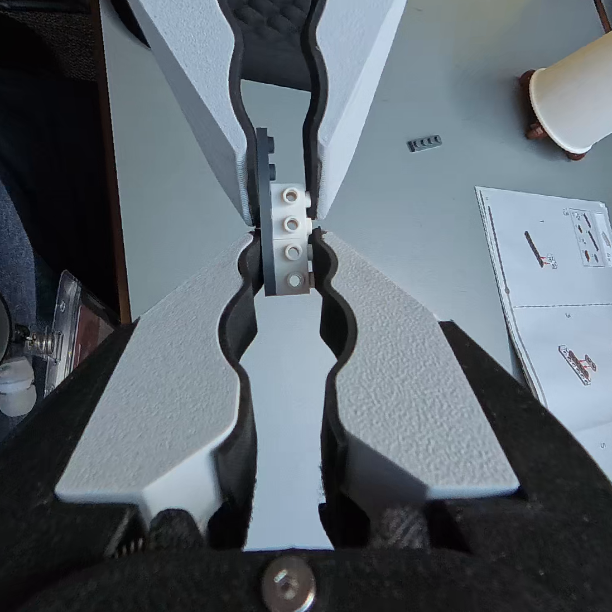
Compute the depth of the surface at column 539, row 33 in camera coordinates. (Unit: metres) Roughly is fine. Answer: Approximately 0.46 m.
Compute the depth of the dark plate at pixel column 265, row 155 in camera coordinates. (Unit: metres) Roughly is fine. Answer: Approximately 0.12 m.
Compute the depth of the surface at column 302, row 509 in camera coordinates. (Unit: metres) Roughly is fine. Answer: Approximately 0.24 m.
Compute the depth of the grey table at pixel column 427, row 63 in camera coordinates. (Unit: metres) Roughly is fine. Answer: Approximately 0.36 m.
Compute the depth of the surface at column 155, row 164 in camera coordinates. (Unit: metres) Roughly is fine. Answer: Approximately 0.23 m.
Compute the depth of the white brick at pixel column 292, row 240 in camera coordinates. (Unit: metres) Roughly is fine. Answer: Approximately 0.13 m.
